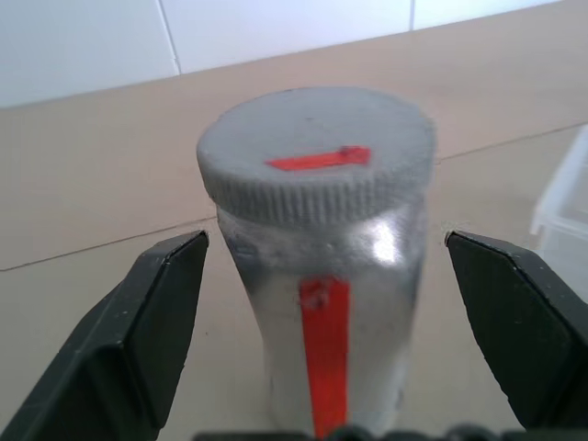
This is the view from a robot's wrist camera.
the surface at (147, 391) camera depth: 0.06 metres
viewer distance to the surface at (95, 322): 0.06 metres
Distance (the surface at (288, 308), the surface at (95, 322)): 0.04 metres
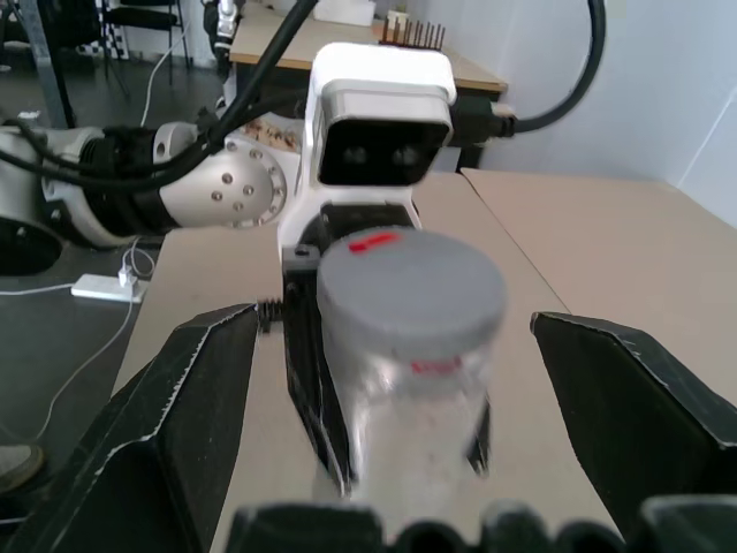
the surface at (287, 227) camera depth: 0.19 metres
viewer distance to the surface at (422, 114): 0.14 metres
Distance (the surface at (317, 196), the surface at (422, 114)): 0.06 metres
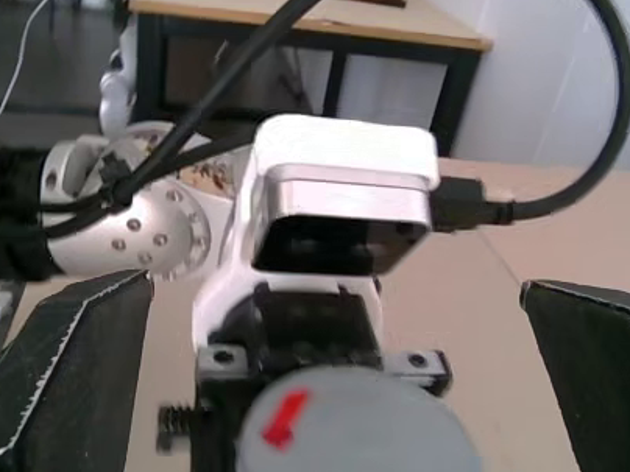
the surface at (58, 421) camera depth: 0.06 metres
viewer distance to the surface at (35, 197): 0.24 metres
Distance (the surface at (39, 352), the surface at (35, 197)): 0.20 metres
